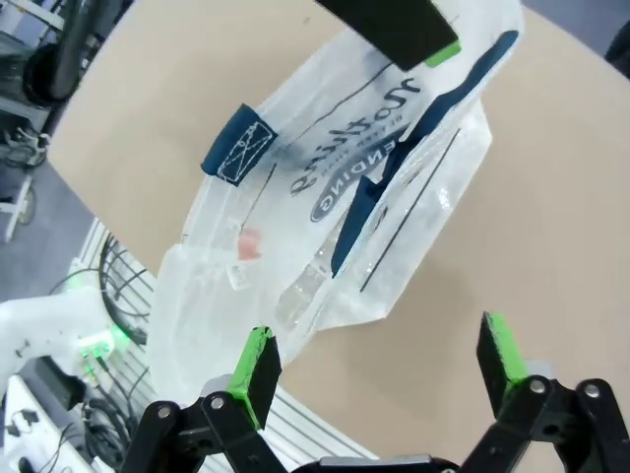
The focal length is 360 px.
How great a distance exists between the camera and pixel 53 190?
2001 millimetres

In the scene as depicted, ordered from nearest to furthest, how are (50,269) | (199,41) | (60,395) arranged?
(199,41) < (60,395) < (50,269)

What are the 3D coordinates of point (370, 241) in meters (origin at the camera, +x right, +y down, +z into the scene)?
(0.067, -0.006, 0.392)

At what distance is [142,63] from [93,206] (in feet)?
0.85

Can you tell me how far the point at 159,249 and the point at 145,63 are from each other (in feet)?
1.08

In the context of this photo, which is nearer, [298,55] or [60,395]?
[298,55]

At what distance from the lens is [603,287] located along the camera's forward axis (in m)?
0.32

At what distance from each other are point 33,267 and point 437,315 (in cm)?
267.7

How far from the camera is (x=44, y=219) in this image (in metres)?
2.02

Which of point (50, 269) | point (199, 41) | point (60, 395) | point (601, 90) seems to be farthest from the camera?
point (50, 269)

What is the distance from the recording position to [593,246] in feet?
1.08

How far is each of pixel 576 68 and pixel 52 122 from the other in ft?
9.30

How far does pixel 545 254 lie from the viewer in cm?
34.4

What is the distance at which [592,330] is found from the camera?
1.046ft

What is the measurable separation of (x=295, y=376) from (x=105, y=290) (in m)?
0.49

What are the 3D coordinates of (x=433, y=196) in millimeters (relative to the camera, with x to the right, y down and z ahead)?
(138, -56, 383)

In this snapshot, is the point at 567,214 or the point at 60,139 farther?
the point at 60,139

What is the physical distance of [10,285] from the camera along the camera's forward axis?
2112 mm

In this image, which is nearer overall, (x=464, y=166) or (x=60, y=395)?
(x=464, y=166)

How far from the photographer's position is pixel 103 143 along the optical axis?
51.8 cm

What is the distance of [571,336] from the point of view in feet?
1.07

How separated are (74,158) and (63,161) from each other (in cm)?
3.7

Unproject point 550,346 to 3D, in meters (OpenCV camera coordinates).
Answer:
(0.272, 0.112, 0.332)
